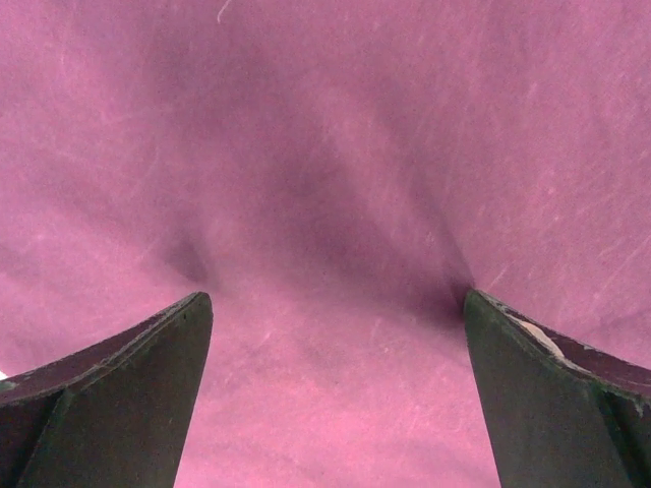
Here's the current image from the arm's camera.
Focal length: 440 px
Where along the depth axis is the point at (71, 56), counting from the camera? I need it in cm. Digits only.
12.8
Tell me: the point at (514, 117) or the point at (83, 281), which is nearer the camera?
point at (514, 117)
Say the depth of the point at (129, 308). I need it in cm. Digits only.
17.6
Of the point at (255, 367) and the point at (211, 98), which has the smaller depth?
point at (211, 98)
In the actual world, the point at (255, 367) is how far from the point at (448, 449)? I need it in cm. Digits only.
9.0
Depth of the point at (448, 449) from the viewer? I need it in cm. Digits only.
18.6
How far from the point at (71, 56) is the point at (211, 98)? I need it in cm. Digits only.
4.2
Measure the point at (83, 281) to the point at (514, 117), straight line. I need it in cm. Digits only.
16.2
